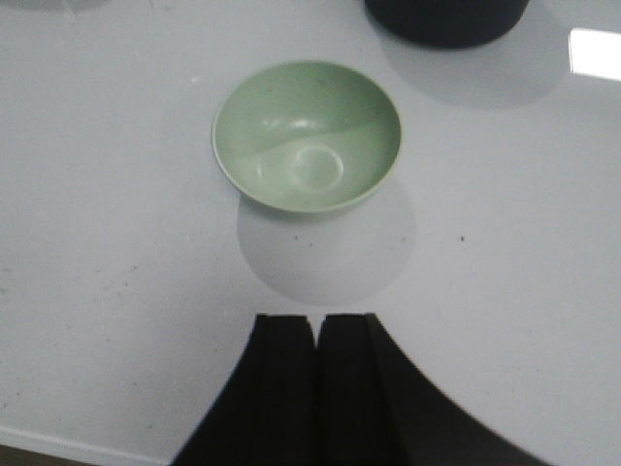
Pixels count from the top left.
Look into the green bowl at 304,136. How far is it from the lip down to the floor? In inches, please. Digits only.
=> 1.9
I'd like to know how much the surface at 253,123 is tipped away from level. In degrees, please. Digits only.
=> 72
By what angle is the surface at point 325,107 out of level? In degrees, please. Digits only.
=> 70
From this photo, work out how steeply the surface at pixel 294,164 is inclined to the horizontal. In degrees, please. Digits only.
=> 2
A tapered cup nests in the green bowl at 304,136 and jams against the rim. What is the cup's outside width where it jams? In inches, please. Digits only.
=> 5.1
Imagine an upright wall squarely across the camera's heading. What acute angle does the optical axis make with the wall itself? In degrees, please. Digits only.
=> 26
